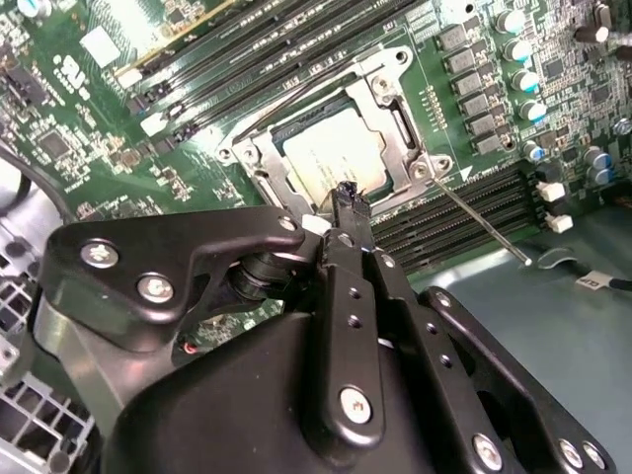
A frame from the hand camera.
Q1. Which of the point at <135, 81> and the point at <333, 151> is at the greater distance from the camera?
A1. The point at <333, 151>.

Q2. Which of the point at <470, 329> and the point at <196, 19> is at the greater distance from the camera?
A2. The point at <196, 19>.

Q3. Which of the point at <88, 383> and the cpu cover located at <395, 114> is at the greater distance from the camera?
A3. The cpu cover located at <395, 114>.

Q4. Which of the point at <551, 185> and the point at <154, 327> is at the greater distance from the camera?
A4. The point at <551, 185>.

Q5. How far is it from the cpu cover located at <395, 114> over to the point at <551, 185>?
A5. 8.2 centimetres.

